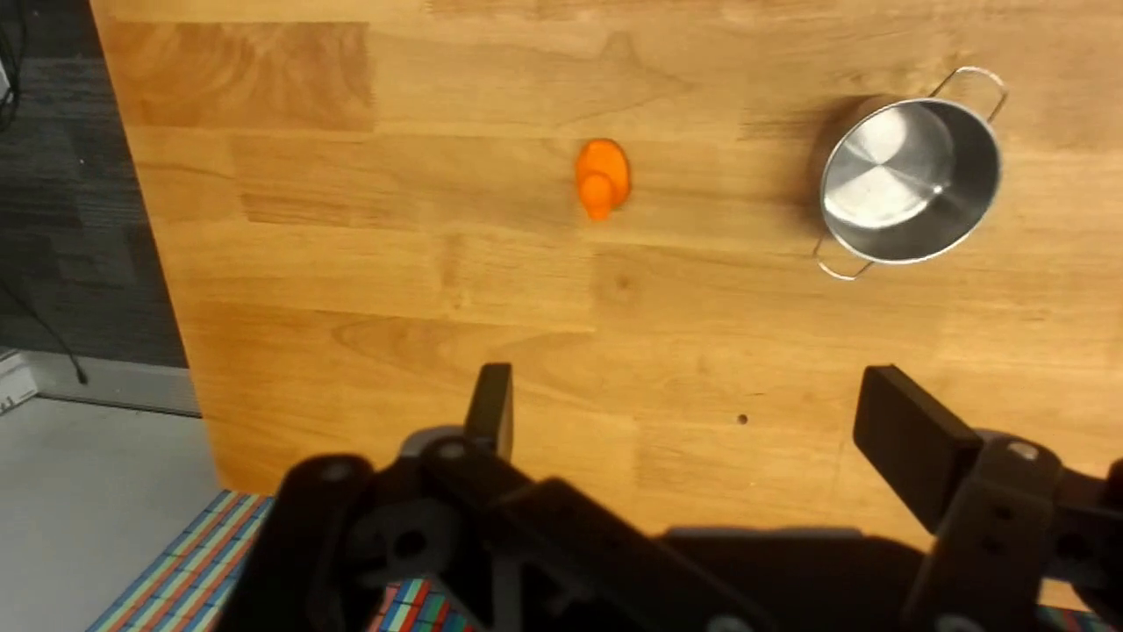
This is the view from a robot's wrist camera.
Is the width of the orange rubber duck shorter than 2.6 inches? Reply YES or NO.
YES
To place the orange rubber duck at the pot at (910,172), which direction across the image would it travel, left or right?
right
